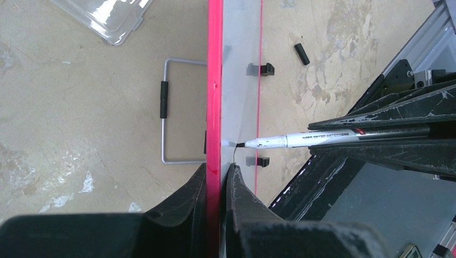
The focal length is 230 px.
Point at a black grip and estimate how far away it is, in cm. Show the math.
Position in the image: (163, 88)
Opposite edges: (162, 118), (164, 81)
Span in pixels = sqrt((164 - 162)^2 + (118 - 81)^2) = 37 px
Real span ≈ 5.2 cm
Distance = focal length * real span / span in pixels = 230 * 5.2 / 37 = 32.3 cm
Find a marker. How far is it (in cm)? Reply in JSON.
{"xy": [307, 139], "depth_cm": 15.4}
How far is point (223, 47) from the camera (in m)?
0.102
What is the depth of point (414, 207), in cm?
58.5
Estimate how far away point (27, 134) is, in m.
0.276
